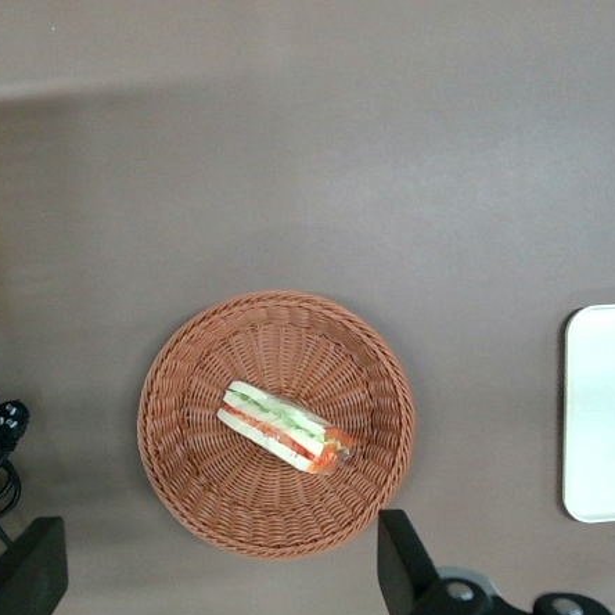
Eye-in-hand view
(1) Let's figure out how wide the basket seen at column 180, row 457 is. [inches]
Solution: approx. 11.5 inches
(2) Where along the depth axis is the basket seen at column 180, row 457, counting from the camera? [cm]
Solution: approx. 60.1 centimeters
